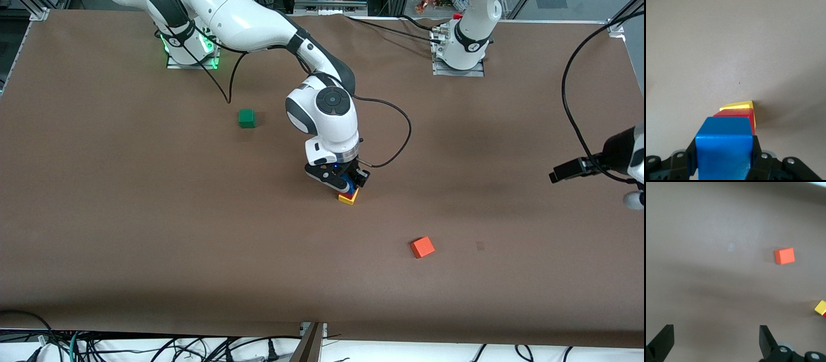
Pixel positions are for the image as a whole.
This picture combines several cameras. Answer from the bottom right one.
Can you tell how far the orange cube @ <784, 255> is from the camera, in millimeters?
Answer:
503 mm.
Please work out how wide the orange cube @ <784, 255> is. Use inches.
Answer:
2.5 in.
